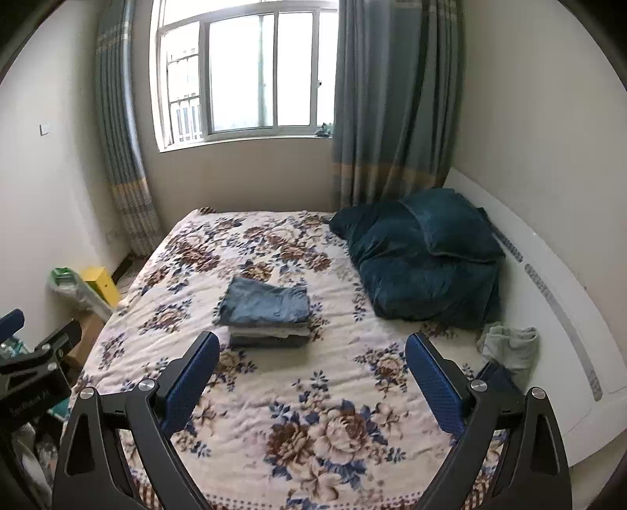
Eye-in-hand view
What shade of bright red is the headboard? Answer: It's white, not red
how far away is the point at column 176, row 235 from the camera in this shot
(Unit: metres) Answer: About 1.407 m.
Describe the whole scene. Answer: A bedroom holds a bed with a floral sheet, a neat stack of folded clothes in the middle and a bunched dark teal quilt near the white headboard. A window with grey-blue curtains lets in light behind the bed. Black gripper parts with blue pads reach in from the bottom of the view.
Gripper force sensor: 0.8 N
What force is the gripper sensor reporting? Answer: 0.8 N
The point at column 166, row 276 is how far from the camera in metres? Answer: About 1.111 m.
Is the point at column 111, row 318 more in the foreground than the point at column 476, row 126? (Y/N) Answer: Y.
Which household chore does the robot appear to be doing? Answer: Folding and stacking clothes
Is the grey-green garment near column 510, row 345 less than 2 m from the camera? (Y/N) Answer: Y.
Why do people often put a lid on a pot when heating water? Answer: A lid traps heat, so the water boils faster.
